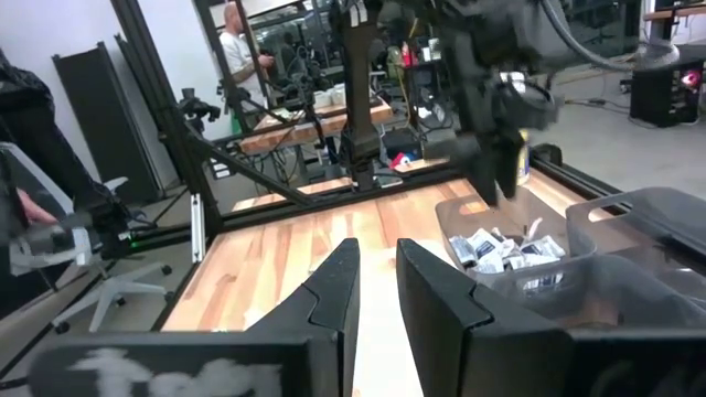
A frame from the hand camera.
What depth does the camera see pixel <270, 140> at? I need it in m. about 1.80 m
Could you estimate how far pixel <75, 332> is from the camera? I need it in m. about 2.07 m
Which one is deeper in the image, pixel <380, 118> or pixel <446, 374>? pixel <380, 118>
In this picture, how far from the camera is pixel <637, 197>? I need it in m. about 0.46 m
